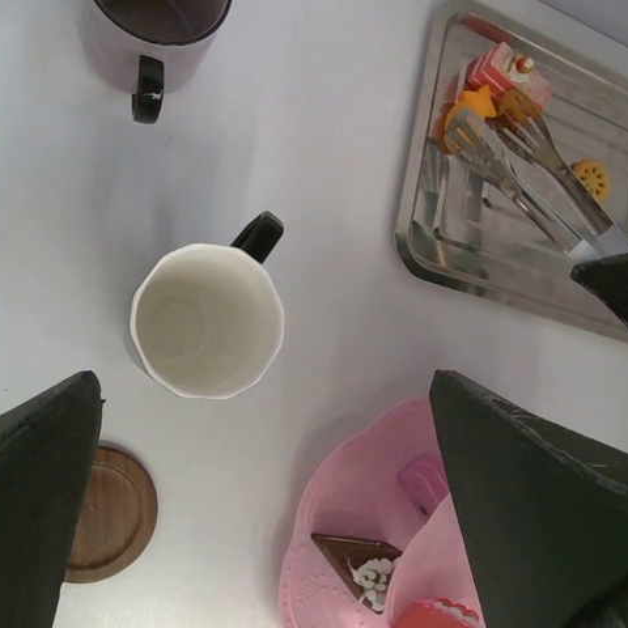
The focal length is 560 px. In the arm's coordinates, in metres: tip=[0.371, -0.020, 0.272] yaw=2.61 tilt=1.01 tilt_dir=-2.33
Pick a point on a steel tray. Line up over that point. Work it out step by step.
Steel tray: at (475, 249)
Where the gripper would land: (166, 374)
Offset right in the picture ≈ 0.286 m
Offset up in the picture ≈ 0.105 m
Picture right, in the arm's axes = (cos(yaw), sin(yaw)) = (cos(2.61), sin(2.61)) = (-0.862, 0.507)
Picture up, in the arm's axes = (-sin(yaw), cos(yaw)) = (-0.507, -0.862)
Move = offset right * picture right + offset up * picture up = 0.286 * (-0.862, 0.507) + 0.105 * (-0.507, -0.862) = (-0.300, 0.054) m
New position = tip + move = (0.371, -0.020) + (-0.300, 0.054) = (0.071, 0.034) m
Length of the move = sqrt((-0.300)^2 + 0.054^2) = 0.305 m
Lined up already (within 0.02 m)? 0.305 >= 0.02, so no
